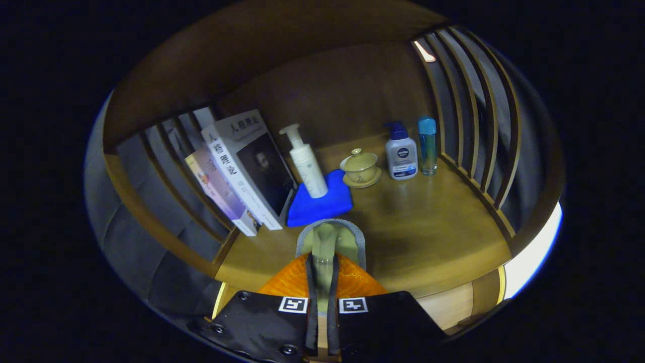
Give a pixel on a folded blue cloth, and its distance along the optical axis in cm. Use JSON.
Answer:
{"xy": [317, 204], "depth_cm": 32.3}

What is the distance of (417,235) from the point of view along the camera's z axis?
0.692 ft

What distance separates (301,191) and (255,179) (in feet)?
0.437

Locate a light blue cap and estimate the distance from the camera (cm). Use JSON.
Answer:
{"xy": [427, 126], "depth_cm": 24.2}

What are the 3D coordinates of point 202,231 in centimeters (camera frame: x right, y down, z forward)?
(-27.2, 10.9, 27.6)

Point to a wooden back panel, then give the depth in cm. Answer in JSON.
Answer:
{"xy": [342, 96], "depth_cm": 31.3}

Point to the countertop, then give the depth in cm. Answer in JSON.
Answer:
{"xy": [428, 227], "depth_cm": 21.4}

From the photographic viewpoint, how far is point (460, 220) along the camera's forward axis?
7.61 inches

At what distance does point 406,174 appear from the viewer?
0.320 m

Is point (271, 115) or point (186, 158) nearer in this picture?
point (186, 158)

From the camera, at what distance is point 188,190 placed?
25.2cm

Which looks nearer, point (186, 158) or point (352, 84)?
point (186, 158)

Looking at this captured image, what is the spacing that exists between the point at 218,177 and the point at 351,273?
0.949ft

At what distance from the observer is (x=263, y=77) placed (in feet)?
0.945

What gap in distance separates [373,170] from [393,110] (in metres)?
0.173

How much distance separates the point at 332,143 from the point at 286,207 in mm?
204

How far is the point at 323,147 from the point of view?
1.312 feet

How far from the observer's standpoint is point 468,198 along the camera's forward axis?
216 mm

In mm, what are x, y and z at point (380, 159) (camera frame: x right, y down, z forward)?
(137, -84, 397)

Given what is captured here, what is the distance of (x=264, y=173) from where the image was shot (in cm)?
31.0

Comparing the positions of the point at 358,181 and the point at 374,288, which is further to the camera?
the point at 358,181

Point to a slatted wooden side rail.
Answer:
(166, 176)

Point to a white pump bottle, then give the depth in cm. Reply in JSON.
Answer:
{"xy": [306, 161], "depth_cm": 31.3}
